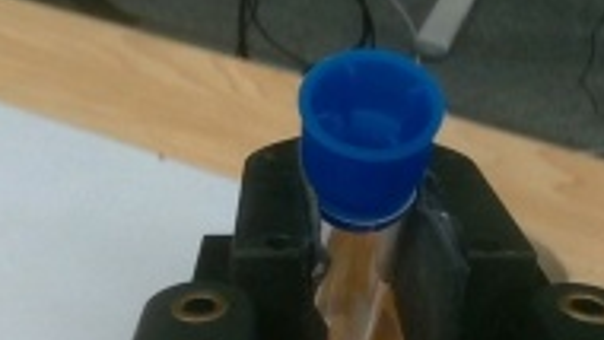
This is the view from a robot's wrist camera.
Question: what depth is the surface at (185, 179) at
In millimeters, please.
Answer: From where the picture was taken, the surface at (185, 179) is about 292 millimeters away.

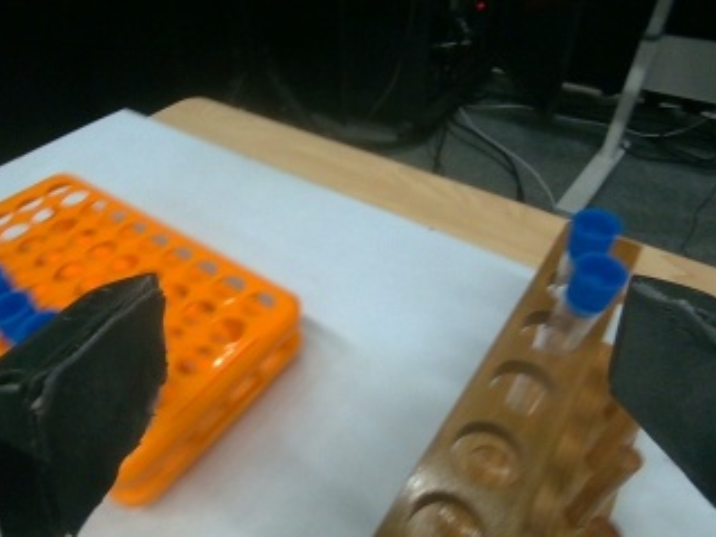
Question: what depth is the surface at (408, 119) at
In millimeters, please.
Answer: From where the picture was taken, the surface at (408, 119) is about 1633 millimeters away.

